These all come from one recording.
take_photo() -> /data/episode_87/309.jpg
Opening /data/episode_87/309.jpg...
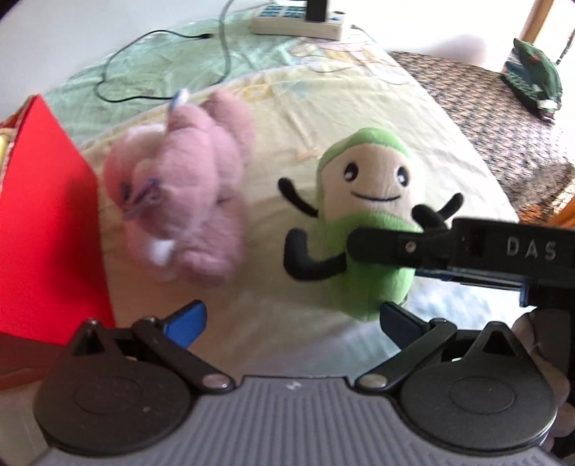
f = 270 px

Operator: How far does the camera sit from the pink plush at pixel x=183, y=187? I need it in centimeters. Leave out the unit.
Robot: 11.0
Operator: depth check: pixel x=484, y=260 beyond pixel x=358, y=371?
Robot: no
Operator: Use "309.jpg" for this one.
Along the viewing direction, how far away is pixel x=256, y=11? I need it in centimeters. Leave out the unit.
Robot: 34.2
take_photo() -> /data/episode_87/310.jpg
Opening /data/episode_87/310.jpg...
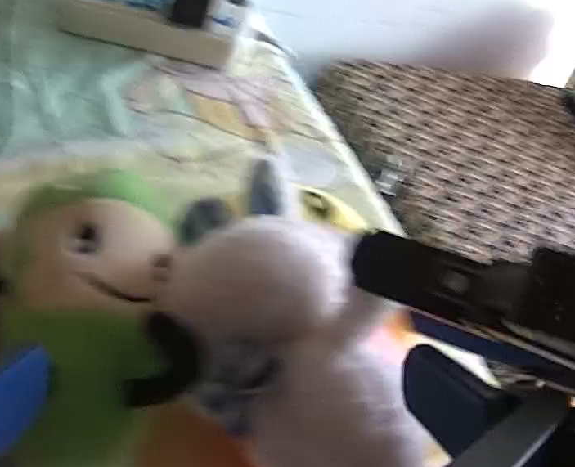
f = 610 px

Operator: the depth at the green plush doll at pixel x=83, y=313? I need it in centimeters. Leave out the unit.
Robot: 19.1
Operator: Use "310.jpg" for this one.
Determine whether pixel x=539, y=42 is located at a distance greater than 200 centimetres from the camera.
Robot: no
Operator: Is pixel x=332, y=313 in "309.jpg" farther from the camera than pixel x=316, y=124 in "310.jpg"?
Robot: no
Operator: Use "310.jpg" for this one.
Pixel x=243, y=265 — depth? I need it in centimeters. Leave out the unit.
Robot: 18.4
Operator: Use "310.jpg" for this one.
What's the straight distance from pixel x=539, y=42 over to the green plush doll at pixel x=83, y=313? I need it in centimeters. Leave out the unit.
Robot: 106.5
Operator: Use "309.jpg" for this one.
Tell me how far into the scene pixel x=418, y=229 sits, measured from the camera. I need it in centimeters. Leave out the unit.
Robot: 14.7
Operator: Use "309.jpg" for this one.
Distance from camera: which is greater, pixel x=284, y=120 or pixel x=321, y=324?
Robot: pixel x=284, y=120
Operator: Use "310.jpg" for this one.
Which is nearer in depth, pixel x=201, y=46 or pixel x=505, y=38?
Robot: pixel x=201, y=46
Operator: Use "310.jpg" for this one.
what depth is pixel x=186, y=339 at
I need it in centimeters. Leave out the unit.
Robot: 18.8
